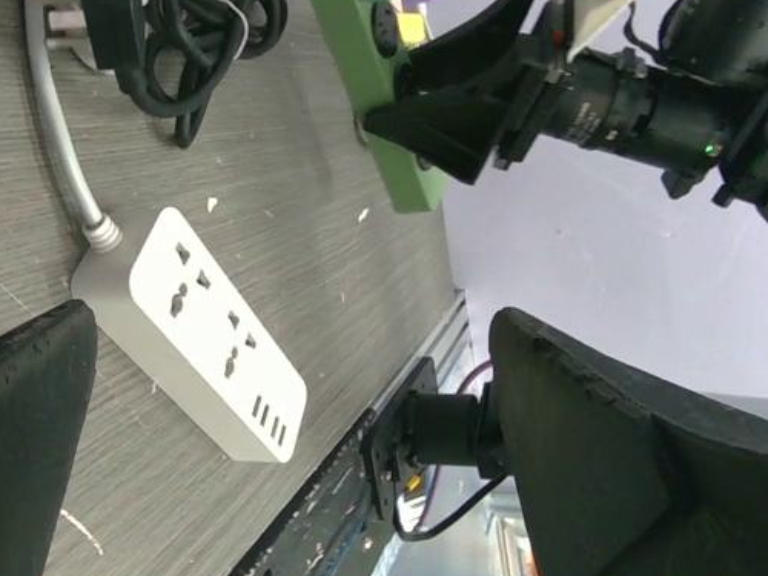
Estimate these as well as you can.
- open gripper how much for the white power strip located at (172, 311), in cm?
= 5.6
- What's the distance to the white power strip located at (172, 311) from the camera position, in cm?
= 28.0
